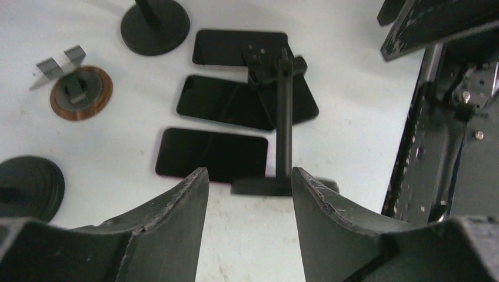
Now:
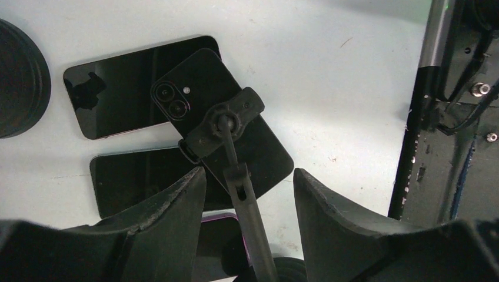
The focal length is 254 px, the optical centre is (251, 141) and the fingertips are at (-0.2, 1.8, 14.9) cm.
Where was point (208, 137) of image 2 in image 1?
[269, 72]
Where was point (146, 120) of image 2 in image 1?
[233, 62]
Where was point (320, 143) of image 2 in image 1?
[341, 109]
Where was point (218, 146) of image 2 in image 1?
[273, 79]
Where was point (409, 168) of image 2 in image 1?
[410, 145]
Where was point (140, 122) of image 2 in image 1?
[228, 62]
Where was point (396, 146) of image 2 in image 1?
[400, 125]
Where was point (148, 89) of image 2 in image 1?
[240, 44]
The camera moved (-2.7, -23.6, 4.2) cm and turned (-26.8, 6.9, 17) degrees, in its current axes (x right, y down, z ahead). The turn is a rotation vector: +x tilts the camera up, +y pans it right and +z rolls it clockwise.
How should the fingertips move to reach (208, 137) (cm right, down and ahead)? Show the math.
Same point in image 1: (269, 72)
Lens distortion: small
Without the rotation = (269, 72) rotated by (26.8, -6.9, -17) degrees = (190, -84)
Parallax in y = -84 - 137 = -221 px
Pixels from centre = -84 - 141 = -225 px
Depth = (focal length × move down - pixels from centre × move ahead) / parallax = (254 × (-23.6) - (-225) × 4.2) / (-221) = (-5994.4 - (-945)) / (-221) = -5049.4 / (-221) = 22.8 cm
Right of the camera = (x - centre x) × depth / focal length = (208 - 251) × 22.8 / 254 = -3.9 cm
Down from the camera = (y - centre y) × depth / focal length = (137 - 141) × 22.8 / 254 = -0.4 cm
From the fingertips = (right, down, depth) - fingertips = (-3.9, -0.4, 22.8) - (-0.2, 1.8, 14.9) = (-3.7, -2.2, 7.9) cm
Would closing now pinch that exact spot? no
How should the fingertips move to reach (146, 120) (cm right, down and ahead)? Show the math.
Same point in image 1: (233, 62)
Lens distortion: small
Without the rotation = (233, 62) rotated by (26.8, -6.9, -17) degrees = (138, -88)
Parallax in y = -88 - 120 = -208 px
Pixels from centre = -88 - 141 = -229 px
Depth = (focal length × move down - pixels from centre × move ahead) / parallax = (254 × (-23.6) - (-229) × 4.2) / (-208) = (-5994.4 - (-961.8)) / (-208) = -5032.6 / (-208) = 24.2 cm
Right of the camera = (x - centre x) × depth / focal length = (146 - 251) × 24.2 / 254 = -10.0 cm
Down from the camera = (y - centre y) × depth / focal length = (120 - 141) × 24.2 / 254 = -2.0 cm
From the fingertips = (right, down, depth) - fingertips = (-10.0, -2.0, 24.2) - (-0.2, 1.8, 14.9) = (-9.8, -3.8, 9.3) cm
Would closing now pinch that exact spot? no
